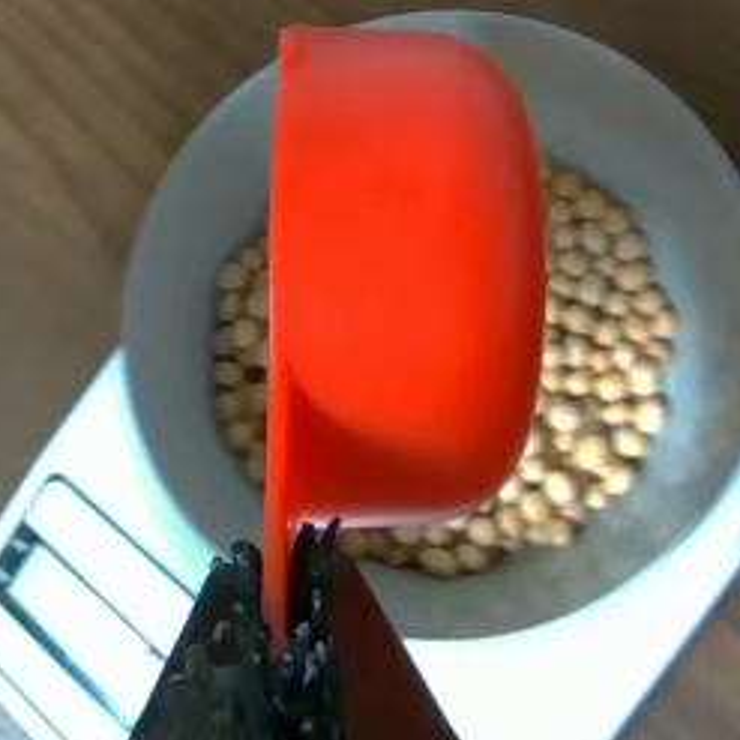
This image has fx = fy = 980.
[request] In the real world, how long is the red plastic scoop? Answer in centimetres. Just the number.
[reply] 5.3
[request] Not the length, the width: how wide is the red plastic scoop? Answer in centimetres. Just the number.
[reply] 2.7
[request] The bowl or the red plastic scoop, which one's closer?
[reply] red plastic scoop
